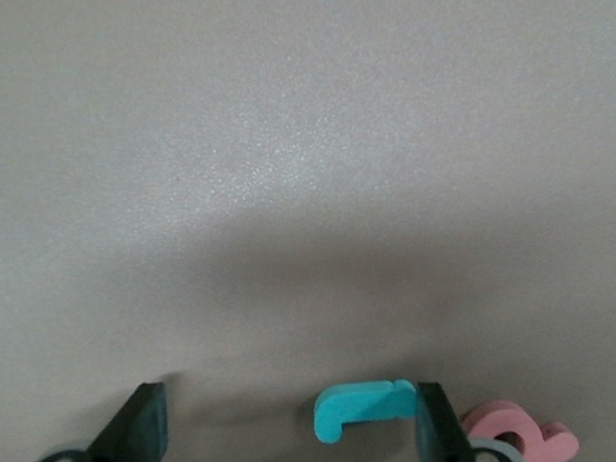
Let me know whether the surface at (144, 212) is farther from the camera than 20 centimetres.
No
Estimate how far from the lens the surface at (179, 394) is. (Unit: cm)
16.2 centimetres
Give the depth of the surface at (585, 221) relative to the camera. (Unit: cm)
15.6 centimetres
